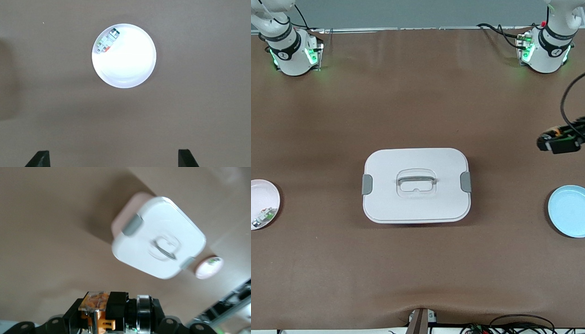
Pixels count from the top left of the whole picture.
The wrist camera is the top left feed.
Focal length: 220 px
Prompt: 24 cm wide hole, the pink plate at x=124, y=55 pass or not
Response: Yes.

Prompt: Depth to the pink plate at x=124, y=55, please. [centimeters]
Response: 63.8 cm from the camera.

